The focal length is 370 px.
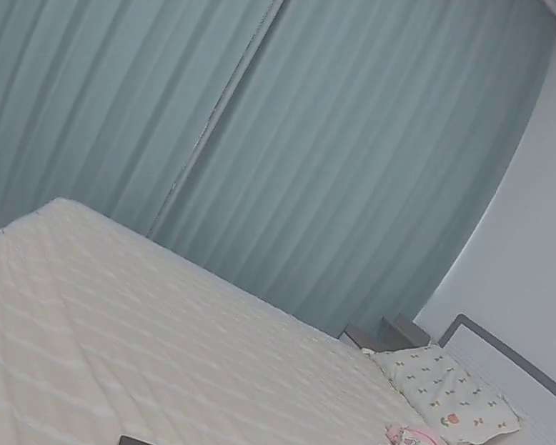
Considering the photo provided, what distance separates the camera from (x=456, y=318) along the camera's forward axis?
6.697 feet

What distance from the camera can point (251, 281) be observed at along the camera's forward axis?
6.603ft

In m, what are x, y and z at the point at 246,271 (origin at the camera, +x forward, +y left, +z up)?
(1.995, 0.160, -0.259)

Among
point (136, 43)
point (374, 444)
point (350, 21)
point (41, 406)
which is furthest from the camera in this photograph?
point (350, 21)

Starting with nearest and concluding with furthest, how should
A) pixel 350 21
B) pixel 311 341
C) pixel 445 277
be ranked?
pixel 311 341, pixel 350 21, pixel 445 277

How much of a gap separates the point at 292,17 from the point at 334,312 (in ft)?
5.169

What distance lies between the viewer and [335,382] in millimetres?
1222

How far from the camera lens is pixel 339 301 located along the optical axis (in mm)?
2198

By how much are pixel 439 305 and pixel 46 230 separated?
7.037 feet

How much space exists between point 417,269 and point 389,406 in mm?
1114

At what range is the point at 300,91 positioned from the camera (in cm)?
190.6

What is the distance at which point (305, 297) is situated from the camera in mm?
2124

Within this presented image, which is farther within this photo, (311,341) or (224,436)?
(311,341)

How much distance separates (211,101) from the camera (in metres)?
1.795

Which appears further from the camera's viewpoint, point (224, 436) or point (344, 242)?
point (344, 242)

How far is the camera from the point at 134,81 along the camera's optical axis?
1.684m

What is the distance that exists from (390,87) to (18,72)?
1.889 m

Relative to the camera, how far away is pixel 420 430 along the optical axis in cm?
102.8

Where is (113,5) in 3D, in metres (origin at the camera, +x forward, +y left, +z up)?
(1.589, 0.695, 1.091)

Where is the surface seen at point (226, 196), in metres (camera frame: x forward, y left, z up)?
(1.891, 0.254, 0.131)

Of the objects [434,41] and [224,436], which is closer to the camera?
[224,436]

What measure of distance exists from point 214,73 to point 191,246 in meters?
0.862

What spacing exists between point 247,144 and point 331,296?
963 mm
